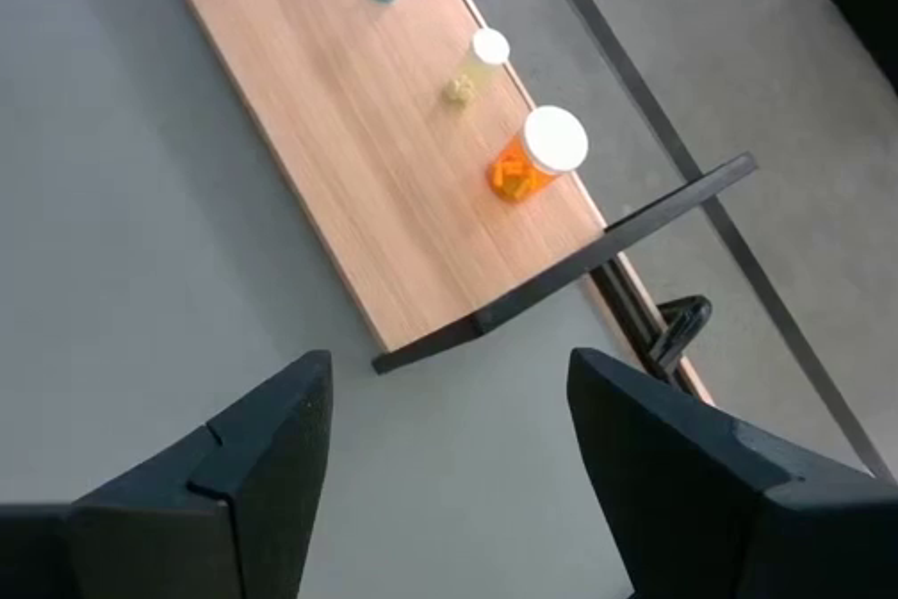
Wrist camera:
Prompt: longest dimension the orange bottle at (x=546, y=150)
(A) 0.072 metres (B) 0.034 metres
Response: A

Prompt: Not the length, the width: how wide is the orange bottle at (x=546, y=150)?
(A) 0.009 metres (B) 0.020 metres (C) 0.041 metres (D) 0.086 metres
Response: C

